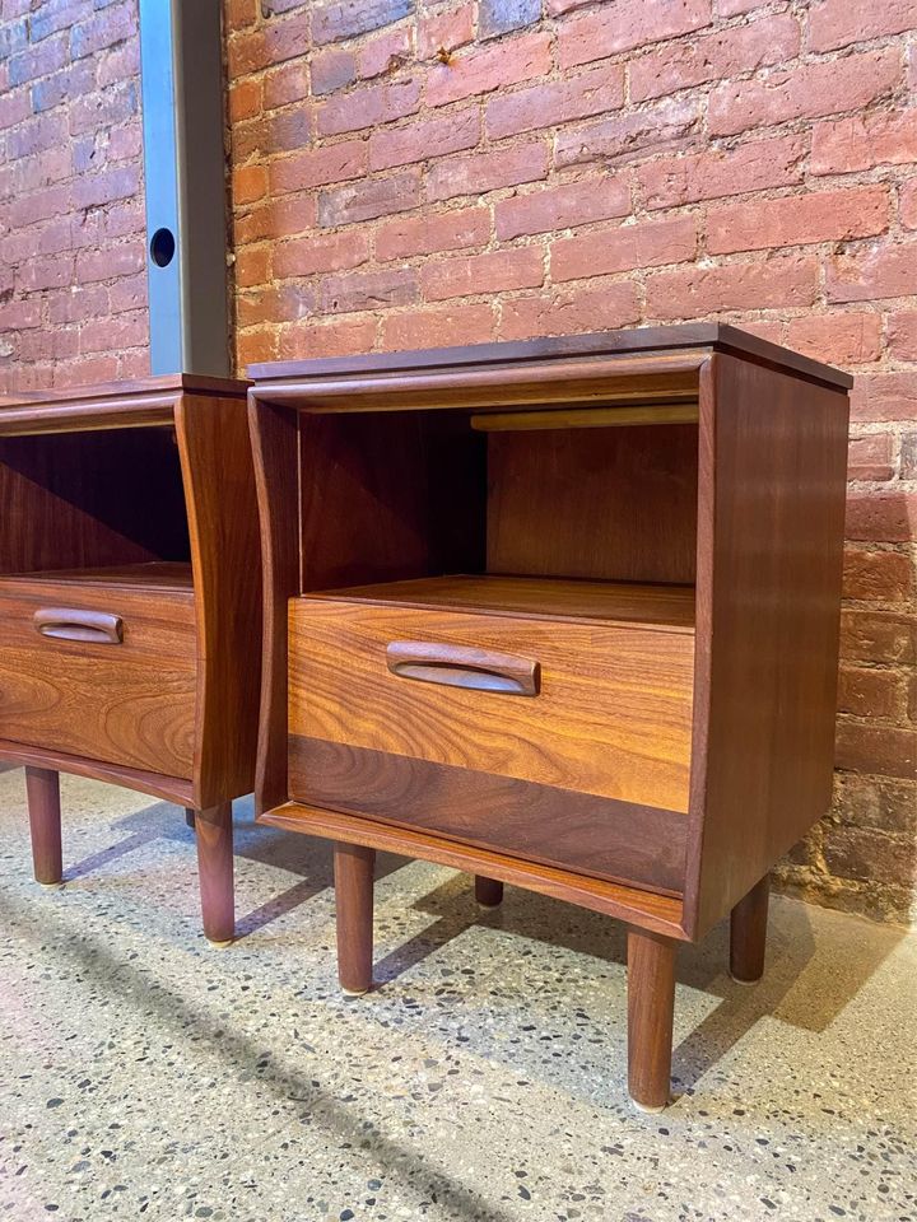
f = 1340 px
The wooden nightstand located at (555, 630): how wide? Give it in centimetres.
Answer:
48.0 centimeters.
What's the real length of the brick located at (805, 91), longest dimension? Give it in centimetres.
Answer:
18.7 centimeters.
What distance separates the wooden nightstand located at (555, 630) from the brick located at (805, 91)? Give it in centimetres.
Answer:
63.6 centimeters.
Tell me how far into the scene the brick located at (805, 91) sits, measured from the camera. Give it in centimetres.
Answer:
127.1 centimeters.
